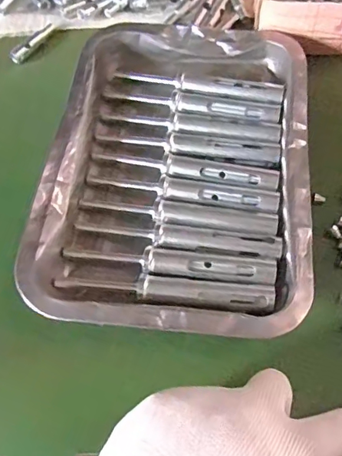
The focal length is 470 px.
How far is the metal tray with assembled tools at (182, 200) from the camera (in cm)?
34.3
